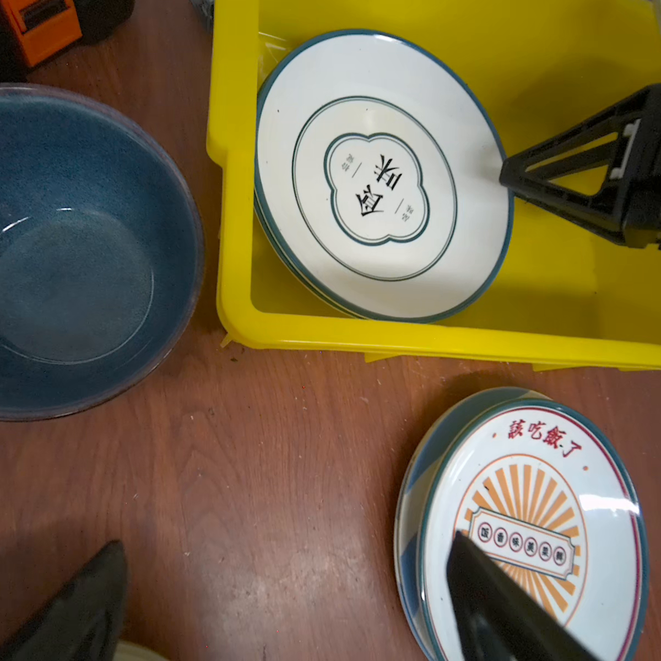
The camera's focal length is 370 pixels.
### Between saying the blue bowl at pixel 15,252 is on the photo's right and saying it is on the photo's left, which is the mistake, the second or the first?
(A) the first (B) the second
A

### To centre the blue bowl at pixel 15,252 in the shot, which way should the camera pan, right or left?
(A) right (B) left
B

